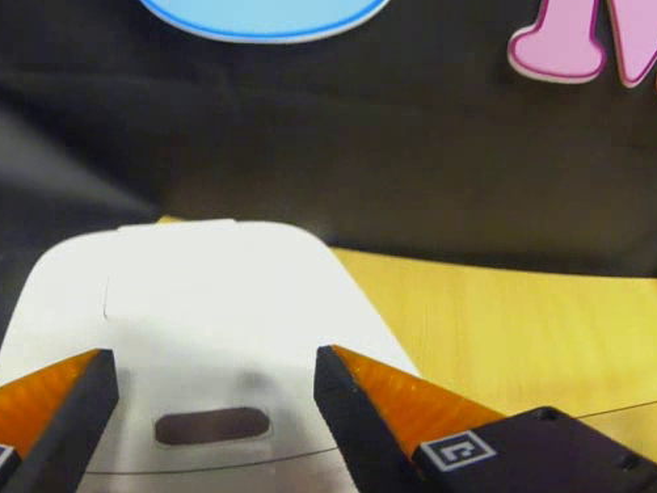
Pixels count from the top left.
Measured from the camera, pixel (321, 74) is 39.5 centimeters away.
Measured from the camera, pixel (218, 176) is 53.1 centimeters away.
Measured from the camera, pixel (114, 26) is 35.8 centimeters away.
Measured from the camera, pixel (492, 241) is 57.8 centimeters away.
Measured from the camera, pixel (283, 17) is 33.8 centimeters away.
